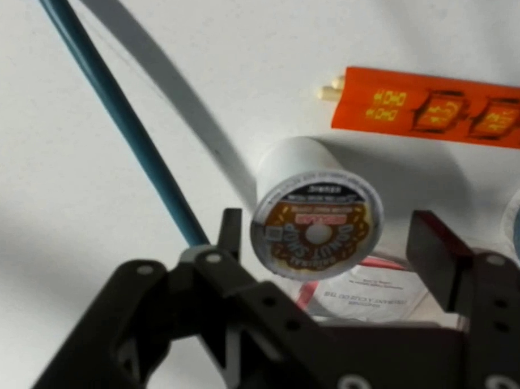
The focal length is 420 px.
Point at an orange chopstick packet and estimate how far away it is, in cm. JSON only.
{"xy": [477, 110], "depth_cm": 17.6}
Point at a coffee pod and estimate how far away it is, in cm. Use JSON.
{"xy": [317, 210], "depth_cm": 15.2}
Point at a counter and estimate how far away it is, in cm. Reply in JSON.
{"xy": [8, 180], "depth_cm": 18.4}
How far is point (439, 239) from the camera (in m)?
0.138
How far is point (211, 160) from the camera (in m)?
0.185
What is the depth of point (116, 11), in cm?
15.2
